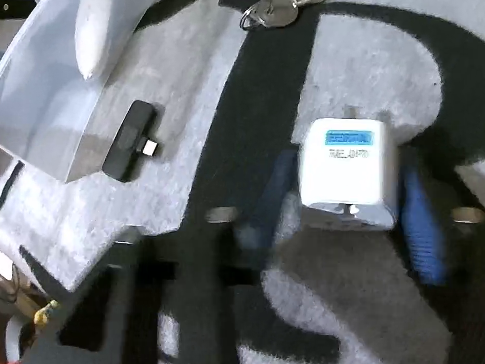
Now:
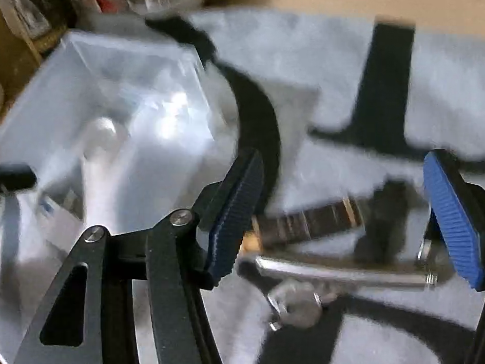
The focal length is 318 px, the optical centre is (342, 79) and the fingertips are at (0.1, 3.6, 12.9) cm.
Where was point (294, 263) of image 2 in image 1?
out of view
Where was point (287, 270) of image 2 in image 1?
out of view
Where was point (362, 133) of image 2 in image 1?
out of view
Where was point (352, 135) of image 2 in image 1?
out of view
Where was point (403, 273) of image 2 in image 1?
out of view
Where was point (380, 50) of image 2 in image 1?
out of view
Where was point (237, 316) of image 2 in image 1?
[217, 34]
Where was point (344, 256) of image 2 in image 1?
out of view
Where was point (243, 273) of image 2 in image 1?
[224, 3]
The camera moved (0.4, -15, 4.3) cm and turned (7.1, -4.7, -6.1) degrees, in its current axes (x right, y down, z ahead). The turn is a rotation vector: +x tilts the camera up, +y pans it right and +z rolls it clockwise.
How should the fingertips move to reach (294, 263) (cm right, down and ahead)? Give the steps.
Same point in image 1: out of view, so can't triangulate
Estimated depth ≈ 16.0 cm
Right of the camera ≈ -2.8 cm
Down from the camera ≈ 10.6 cm
Offset = (right, down, depth) - fingertips = (-2.8, 10.6, 16.0) - (0.1, 3.6, 12.9) = (-2.9, 7.0, 3.1) cm
If I closed now, would that point be between the fingertips? no
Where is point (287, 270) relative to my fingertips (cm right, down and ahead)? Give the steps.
Same point in image 1: out of view, so can't triangulate
Estimated depth ≈ 15.7 cm
Right of the camera ≈ -3.1 cm
Down from the camera ≈ 11.0 cm
Offset = (right, down, depth) - fingertips = (-3.1, 11.0, 15.7) - (0.1, 3.6, 12.9) = (-3.2, 7.4, 2.8) cm
If I closed now, would that point be between the fingertips? no
